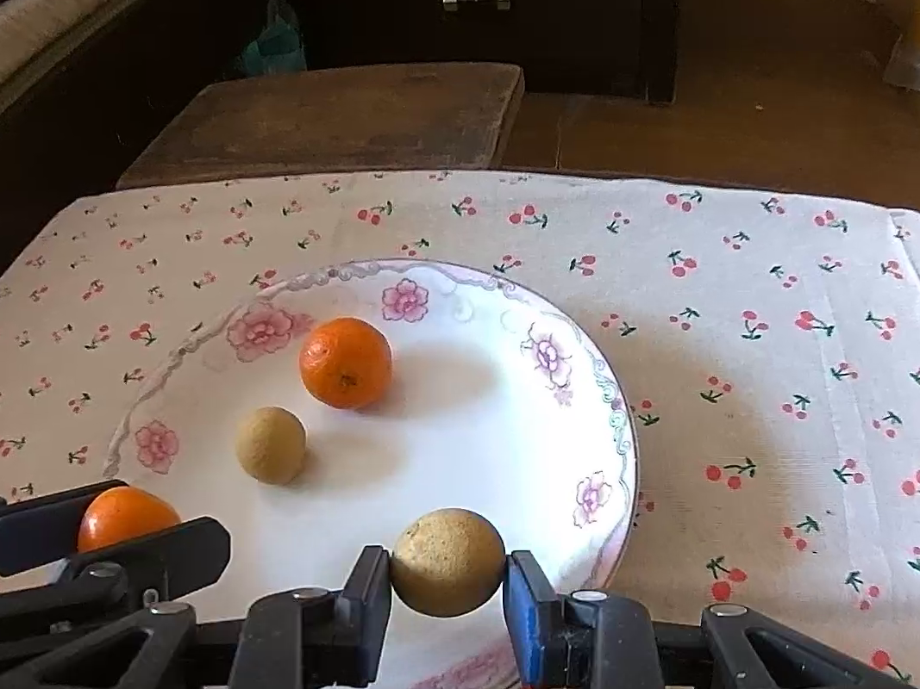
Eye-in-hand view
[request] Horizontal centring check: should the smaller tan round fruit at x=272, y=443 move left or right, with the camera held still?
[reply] right
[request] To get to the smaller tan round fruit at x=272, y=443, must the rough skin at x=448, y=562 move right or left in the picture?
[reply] left
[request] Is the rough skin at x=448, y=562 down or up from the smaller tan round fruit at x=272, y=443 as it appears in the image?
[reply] down
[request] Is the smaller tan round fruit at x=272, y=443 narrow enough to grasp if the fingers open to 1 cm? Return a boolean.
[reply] false
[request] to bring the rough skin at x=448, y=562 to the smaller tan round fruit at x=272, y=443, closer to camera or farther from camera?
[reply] farther
